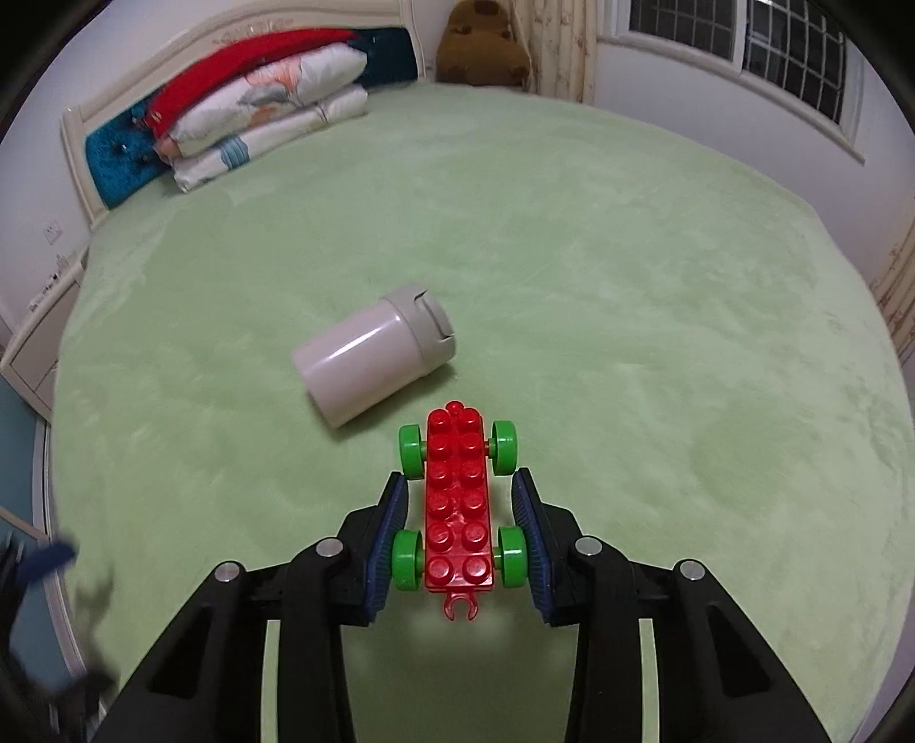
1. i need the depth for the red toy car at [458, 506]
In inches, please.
3.9 in
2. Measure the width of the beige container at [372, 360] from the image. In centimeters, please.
4.3 cm
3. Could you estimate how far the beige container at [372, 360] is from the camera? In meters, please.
0.156 m
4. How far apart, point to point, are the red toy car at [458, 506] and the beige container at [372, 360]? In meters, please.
0.085 m
